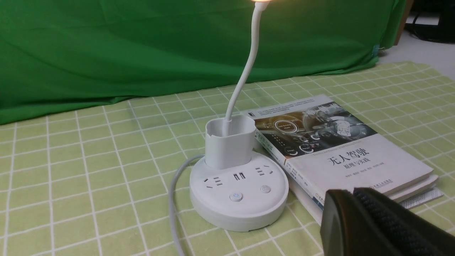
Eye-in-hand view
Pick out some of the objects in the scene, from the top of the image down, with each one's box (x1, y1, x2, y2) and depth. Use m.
1. green cloth: [0, 0, 405, 124]; 0.548 m
2. white gooseneck lamp: [169, 0, 289, 256]; 0.412 m
3. paperback book: [242, 95, 438, 209]; 0.495 m
4. white round power strip: [189, 152, 289, 232]; 0.402 m

